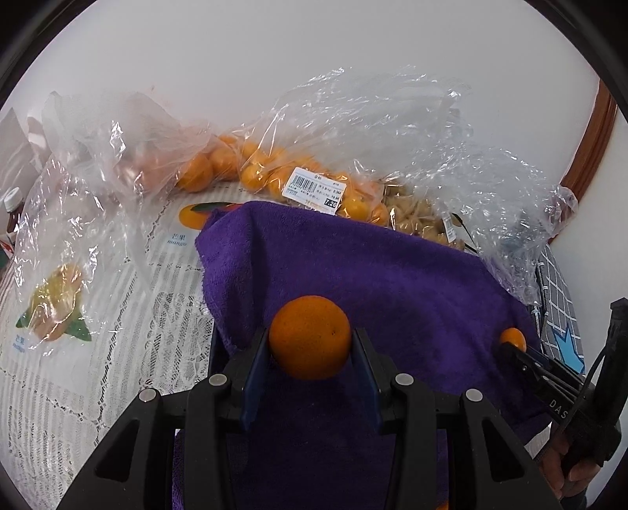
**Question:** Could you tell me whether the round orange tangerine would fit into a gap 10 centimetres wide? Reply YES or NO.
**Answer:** YES

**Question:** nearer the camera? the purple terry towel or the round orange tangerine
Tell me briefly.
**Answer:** The round orange tangerine sits closer.

